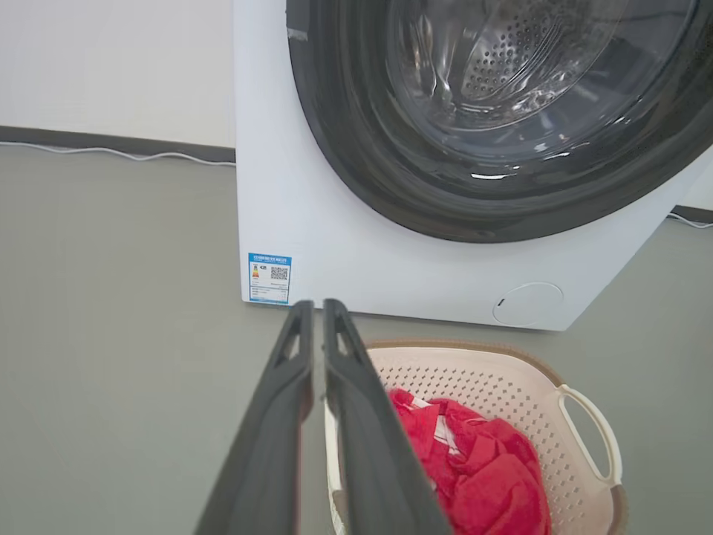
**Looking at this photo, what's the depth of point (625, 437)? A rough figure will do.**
57 centimetres from the camera.

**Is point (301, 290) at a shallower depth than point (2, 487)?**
no

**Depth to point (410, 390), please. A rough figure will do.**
I'd say 50 centimetres.

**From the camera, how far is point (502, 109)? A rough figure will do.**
The depth is 44 centimetres.

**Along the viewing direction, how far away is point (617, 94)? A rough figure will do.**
43 centimetres or so.

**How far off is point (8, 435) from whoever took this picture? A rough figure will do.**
The camera is 35 centimetres from point (8, 435).

